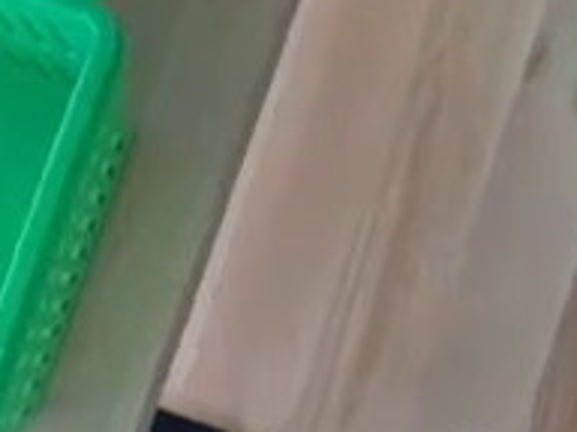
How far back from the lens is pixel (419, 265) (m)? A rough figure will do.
The camera is 0.39m from pixel (419, 265).

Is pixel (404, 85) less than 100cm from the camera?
Yes.

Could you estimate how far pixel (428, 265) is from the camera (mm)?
Approximately 393mm.

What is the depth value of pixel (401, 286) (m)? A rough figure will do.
The camera is 0.39m from pixel (401, 286).

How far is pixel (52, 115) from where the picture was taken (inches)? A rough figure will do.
Roughly 10in from the viewpoint.

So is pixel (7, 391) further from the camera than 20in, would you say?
No.

